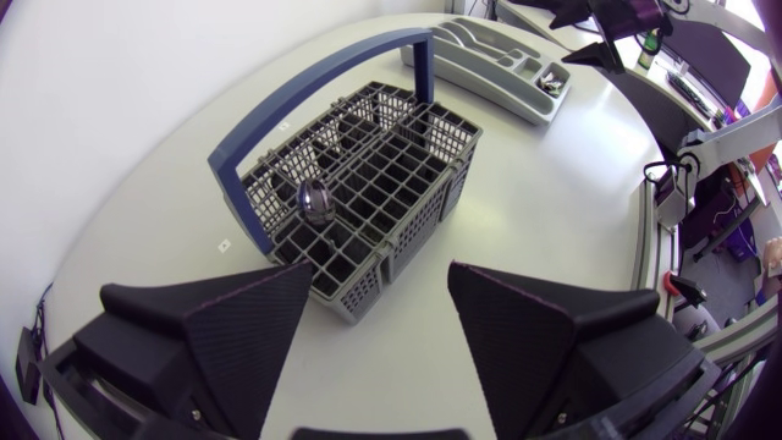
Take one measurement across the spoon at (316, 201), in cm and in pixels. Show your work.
Physical span ≈ 2.6 cm
Edge pixels: (299, 207), (332, 196)
Span in pixels = √((332 − 299)² + (207 − 196)²) = 35 px
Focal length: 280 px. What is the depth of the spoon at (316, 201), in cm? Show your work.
Depth = focal length × physical span / span in pixels = 280 × 2.6 / 35 = 20.8 cm
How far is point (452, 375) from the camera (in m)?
0.23
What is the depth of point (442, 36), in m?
0.57
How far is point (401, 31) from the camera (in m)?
0.19
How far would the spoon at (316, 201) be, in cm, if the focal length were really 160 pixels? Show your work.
Depth = focal length × physical span / span in pixels = 160 × 2.6 / 35 = 11.9 cm
